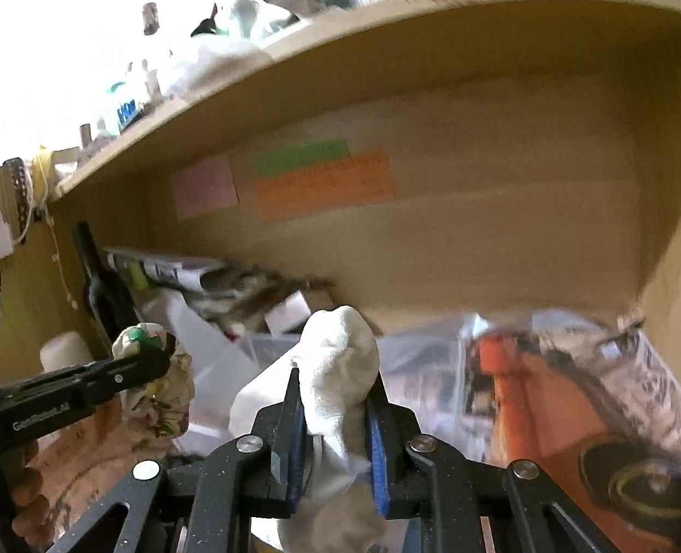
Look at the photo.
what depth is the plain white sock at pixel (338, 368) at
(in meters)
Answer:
0.096m from the camera.
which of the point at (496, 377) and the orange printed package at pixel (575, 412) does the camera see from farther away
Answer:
Farther: the point at (496, 377)
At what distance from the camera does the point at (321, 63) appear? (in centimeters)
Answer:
About 20.2cm from the camera.
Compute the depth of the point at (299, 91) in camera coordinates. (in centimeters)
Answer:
26.6cm or so.
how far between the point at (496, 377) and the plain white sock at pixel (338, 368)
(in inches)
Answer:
About 12.2in apart.
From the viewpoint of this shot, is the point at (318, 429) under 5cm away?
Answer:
No.
